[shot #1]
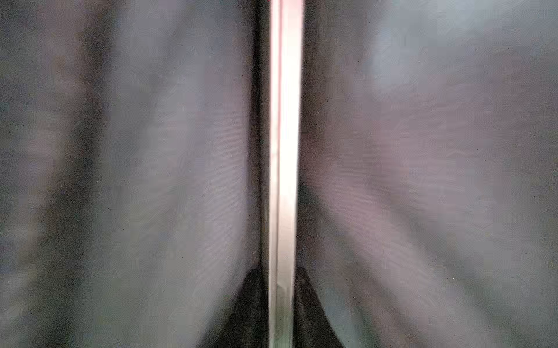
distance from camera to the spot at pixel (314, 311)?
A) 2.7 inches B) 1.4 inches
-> A) 2.7 inches
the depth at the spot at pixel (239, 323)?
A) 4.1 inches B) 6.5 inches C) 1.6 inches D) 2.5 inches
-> D) 2.5 inches
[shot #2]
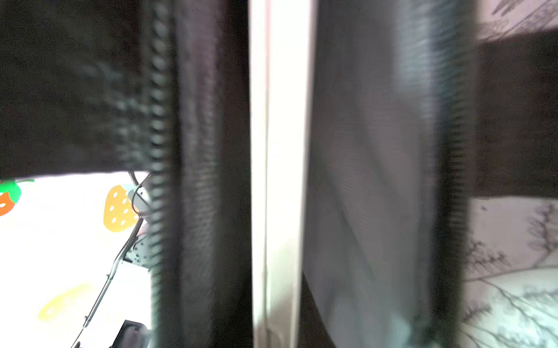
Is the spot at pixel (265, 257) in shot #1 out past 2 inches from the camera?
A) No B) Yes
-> B) Yes
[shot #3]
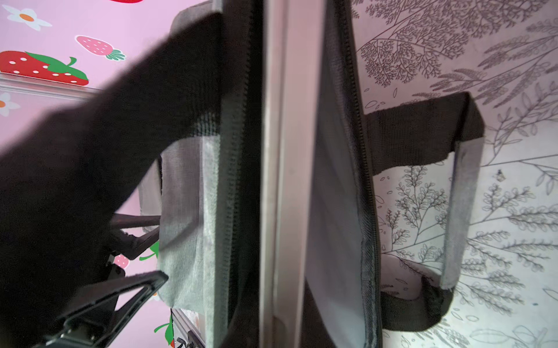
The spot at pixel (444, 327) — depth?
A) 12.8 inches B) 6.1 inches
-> B) 6.1 inches
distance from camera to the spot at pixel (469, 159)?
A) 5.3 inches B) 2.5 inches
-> A) 5.3 inches
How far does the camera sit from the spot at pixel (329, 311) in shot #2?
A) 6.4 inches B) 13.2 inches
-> A) 6.4 inches
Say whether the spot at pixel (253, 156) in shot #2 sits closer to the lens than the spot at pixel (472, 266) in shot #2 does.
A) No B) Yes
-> B) Yes
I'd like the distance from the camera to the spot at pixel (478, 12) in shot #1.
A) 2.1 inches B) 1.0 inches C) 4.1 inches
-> A) 2.1 inches
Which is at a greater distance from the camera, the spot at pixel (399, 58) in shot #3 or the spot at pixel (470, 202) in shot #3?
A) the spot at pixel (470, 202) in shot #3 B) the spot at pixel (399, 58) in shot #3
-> B) the spot at pixel (399, 58) in shot #3
